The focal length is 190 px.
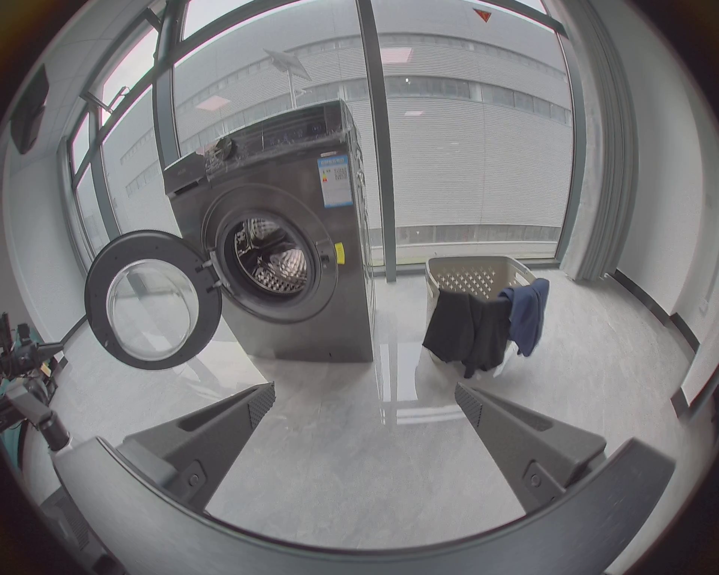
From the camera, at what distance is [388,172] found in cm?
91.3

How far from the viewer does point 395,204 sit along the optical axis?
1149mm

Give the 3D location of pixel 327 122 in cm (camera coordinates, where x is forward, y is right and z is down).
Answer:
(32.3, -6.7, -33.9)

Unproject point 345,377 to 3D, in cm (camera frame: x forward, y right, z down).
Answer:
(70.9, -5.4, 34.7)

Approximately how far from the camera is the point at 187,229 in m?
0.484

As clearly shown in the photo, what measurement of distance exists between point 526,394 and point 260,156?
1.084 m

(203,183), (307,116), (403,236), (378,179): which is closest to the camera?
(307,116)

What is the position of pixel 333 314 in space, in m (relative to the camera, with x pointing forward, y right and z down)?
(0.607, -0.081, 0.085)

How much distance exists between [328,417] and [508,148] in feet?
5.612

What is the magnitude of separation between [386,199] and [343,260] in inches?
26.02

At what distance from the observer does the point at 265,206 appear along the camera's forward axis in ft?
1.446

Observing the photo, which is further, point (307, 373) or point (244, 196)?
point (307, 373)

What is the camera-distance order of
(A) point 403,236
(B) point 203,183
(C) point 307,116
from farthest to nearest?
(A) point 403,236 > (B) point 203,183 > (C) point 307,116

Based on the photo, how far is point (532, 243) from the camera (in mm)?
1198

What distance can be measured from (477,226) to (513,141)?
2.090ft

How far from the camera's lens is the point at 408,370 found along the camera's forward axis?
27.77 inches

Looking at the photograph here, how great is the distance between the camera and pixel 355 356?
72.3cm

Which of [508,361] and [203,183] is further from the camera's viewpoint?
[508,361]

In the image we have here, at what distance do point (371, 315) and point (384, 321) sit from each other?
1.044 feet

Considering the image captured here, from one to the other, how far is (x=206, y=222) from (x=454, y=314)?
0.775 metres

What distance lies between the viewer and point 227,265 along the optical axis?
1.820ft

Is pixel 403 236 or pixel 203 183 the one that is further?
pixel 403 236

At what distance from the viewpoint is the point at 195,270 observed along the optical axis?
1.600 feet
